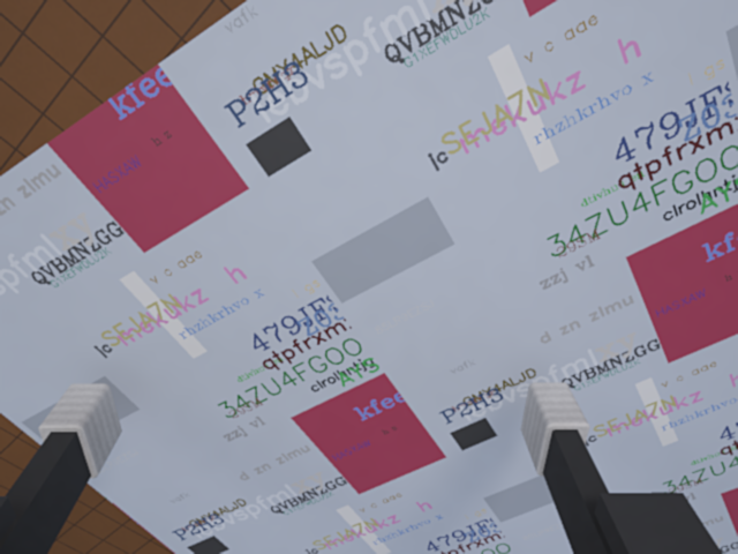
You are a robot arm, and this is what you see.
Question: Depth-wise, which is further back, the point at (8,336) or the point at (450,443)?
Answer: The point at (450,443), it's more distant.

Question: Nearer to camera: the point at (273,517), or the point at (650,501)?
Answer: Pretty sure it's the point at (650,501).

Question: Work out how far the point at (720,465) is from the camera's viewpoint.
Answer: I'd say 163 mm.

